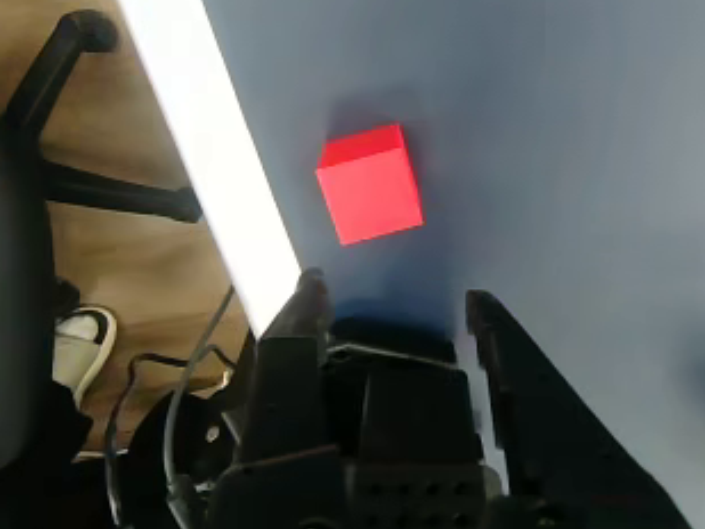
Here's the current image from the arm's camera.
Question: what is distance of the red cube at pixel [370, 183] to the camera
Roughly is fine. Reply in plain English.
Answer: The red cube at pixel [370, 183] sits about 177 millimeters away.

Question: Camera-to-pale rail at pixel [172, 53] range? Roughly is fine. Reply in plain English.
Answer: The camera is 191 millimeters from the pale rail at pixel [172, 53].

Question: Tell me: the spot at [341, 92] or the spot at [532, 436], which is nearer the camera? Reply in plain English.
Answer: The spot at [532, 436] is closest.

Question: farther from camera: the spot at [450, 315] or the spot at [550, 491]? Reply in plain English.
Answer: The spot at [450, 315] lies farther out.

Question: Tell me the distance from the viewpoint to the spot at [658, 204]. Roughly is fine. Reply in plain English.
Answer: Roughly 208 millimeters.

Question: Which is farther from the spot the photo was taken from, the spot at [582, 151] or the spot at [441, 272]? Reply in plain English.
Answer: The spot at [441, 272] is further.

